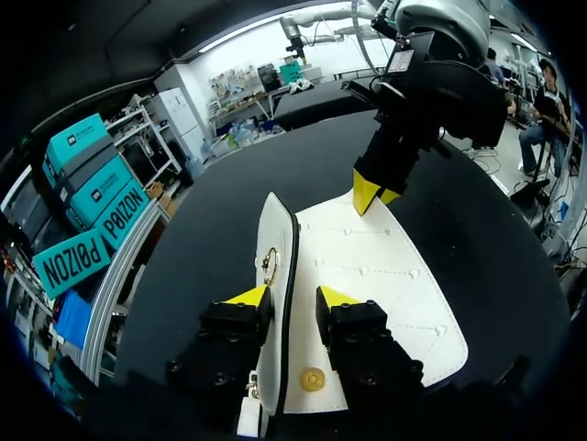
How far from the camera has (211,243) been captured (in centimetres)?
32.4

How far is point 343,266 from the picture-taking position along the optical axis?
0.17 m

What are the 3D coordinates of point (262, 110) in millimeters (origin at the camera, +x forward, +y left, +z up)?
(3893, 686, 2461)

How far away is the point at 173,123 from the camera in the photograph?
3.07 m

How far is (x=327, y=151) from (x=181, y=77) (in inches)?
197.78

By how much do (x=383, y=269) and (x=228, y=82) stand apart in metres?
5.07

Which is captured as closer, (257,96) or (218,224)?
(218,224)

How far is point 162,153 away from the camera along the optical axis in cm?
298.6

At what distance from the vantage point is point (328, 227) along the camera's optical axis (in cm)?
20.2

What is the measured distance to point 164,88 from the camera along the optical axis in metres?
3.25

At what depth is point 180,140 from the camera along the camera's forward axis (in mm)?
3273

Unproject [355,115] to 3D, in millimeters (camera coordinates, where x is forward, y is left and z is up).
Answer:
(580, -216, 359)

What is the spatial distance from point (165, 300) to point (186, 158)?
3.84m

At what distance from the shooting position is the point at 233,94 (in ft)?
12.53

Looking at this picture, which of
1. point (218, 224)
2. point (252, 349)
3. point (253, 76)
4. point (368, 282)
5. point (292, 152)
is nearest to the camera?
point (252, 349)

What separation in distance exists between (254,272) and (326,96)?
110.6 cm

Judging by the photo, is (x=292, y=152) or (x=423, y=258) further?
(x=292, y=152)
